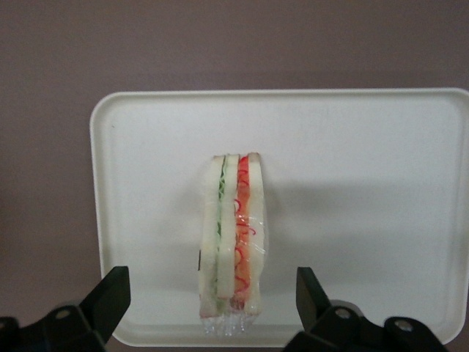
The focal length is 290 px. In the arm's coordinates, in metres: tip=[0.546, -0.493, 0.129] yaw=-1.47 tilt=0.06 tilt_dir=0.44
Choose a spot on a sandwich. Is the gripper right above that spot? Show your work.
Sandwich: pixel (232, 242)
Where the gripper would land: (220, 245)
Gap right in the image: about 0.009 m
Gap up in the image: about 0.001 m
Image right, in the arm's axes = (cos(yaw), sin(yaw)) = (cos(-1.47), sin(-1.47)) = (0.101, -0.995)
Image up, in the arm's axes = (-sin(yaw), cos(yaw)) = (0.995, 0.101)
Move = gap right * image right + gap up * image up = 0.009 * (0.101, -0.995) + 0.001 * (0.995, 0.101) = (0.002, -0.009) m
Goal = tip + move = (0.546, -0.493) + (0.002, -0.009) = (0.548, -0.502) m
Length of the move = sqrt(0.002^2 + (-0.009)^2) = 0.009 m
Lined up (within 0.02 m)? 0.009 < 0.02, so yes
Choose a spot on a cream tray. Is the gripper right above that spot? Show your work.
Cream tray: pixel (352, 191)
Where the gripper would land: (220, 245)
Gap right in the image: about 0.126 m
Gap up in the image: about 0.026 m
Image right, in the arm's axes = (cos(yaw), sin(yaw)) = (cos(-1.47), sin(-1.47)) = (0.101, -0.995)
Image up, in the arm's axes = (-sin(yaw), cos(yaw)) = (0.995, 0.101)
Move = gap right * image right + gap up * image up = 0.126 * (0.101, -0.995) + 0.026 * (0.995, 0.101) = (0.039, -0.123) m
Goal = tip + move = (0.546, -0.493) + (0.039, -0.123) = (0.585, -0.616) m
Length of the move = sqrt(0.039^2 + (-0.123)^2) = 0.129 m
Lined up (within 0.02 m)? 0.129 >= 0.02, so no
